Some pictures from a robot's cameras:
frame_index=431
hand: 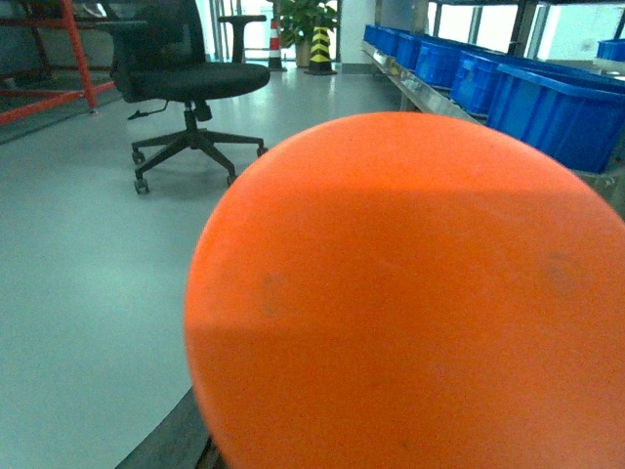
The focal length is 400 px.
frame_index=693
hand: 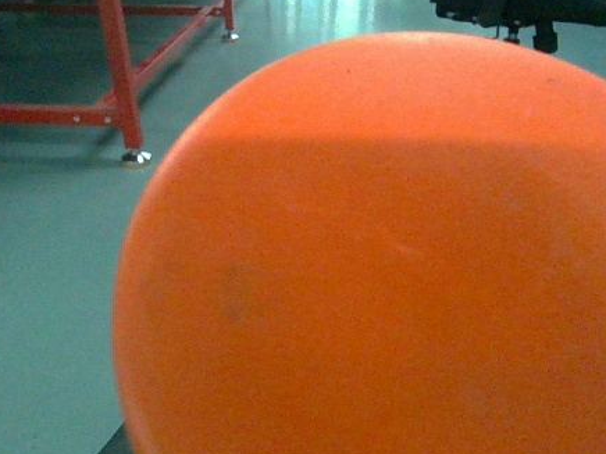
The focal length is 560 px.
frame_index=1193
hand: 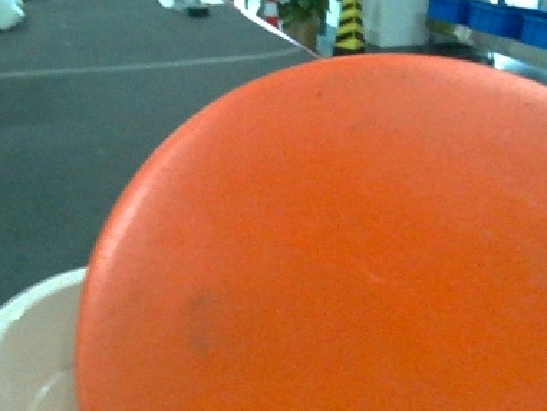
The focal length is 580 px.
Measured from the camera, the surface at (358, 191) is 69 mm away.
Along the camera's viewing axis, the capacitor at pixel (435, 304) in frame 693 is 60 mm out.
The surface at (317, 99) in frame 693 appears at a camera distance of 75 mm.
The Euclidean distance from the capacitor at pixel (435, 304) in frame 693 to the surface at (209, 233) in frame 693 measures 27 mm.
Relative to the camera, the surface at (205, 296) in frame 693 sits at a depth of 62 mm.
